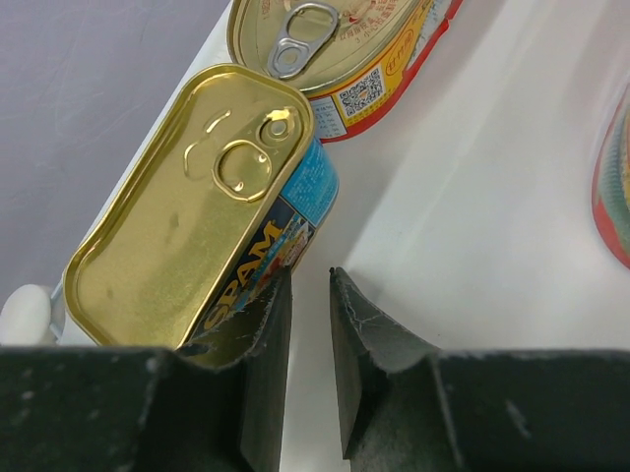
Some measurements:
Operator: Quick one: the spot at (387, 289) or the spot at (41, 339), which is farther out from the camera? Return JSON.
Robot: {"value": "spot at (41, 339)"}
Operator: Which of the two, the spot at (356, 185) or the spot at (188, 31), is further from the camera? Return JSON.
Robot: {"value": "spot at (188, 31)"}
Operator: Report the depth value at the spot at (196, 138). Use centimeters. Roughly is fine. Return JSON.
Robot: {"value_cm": 13}
